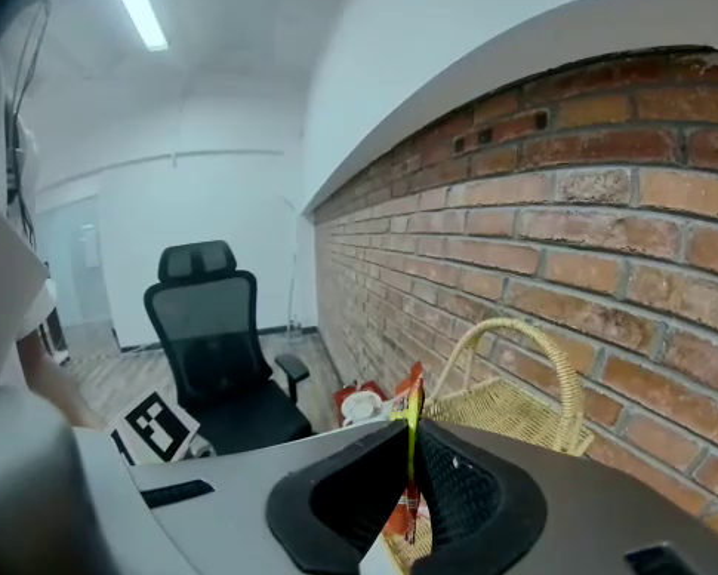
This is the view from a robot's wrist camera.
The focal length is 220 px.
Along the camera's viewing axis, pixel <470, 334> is 8.0 inches out.
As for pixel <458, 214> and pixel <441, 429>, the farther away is pixel <458, 214>.
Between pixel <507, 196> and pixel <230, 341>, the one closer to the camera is pixel <507, 196>.
